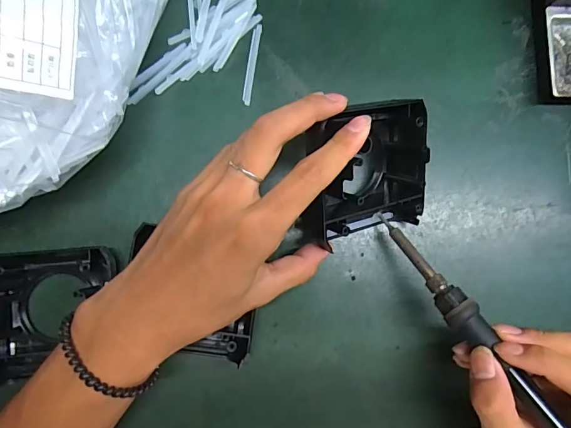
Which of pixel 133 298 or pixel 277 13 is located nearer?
pixel 133 298

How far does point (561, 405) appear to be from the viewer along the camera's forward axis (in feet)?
0.793

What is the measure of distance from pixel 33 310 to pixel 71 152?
129mm

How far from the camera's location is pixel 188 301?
21.9 centimetres

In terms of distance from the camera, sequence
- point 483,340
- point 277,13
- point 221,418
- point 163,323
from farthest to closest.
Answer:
point 277,13, point 221,418, point 483,340, point 163,323

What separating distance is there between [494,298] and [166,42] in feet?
1.055

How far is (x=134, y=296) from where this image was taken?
0.227m

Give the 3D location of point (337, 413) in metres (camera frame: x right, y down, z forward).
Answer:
(0.038, 0.147, 0.306)

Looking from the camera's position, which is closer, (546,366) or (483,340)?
(546,366)

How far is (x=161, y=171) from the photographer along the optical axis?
12.65 inches

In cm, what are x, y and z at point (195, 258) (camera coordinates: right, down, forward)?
(-4.7, 2.3, 21.6)

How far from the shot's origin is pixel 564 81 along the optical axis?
0.326m

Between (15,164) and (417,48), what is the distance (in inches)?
11.81

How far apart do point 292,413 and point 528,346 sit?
0.168 m

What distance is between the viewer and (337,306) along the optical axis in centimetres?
31.5

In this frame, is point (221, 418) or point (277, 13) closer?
point (221, 418)

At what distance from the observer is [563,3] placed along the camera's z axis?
1.061 feet

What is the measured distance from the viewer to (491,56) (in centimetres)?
33.8

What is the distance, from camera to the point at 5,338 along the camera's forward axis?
29.4 cm

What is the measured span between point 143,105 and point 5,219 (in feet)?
0.450

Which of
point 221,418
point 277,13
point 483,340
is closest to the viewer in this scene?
point 483,340

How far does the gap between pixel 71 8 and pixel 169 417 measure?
0.893 ft

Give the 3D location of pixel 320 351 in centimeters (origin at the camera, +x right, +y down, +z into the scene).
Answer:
(2.6, 10.3, 31.1)
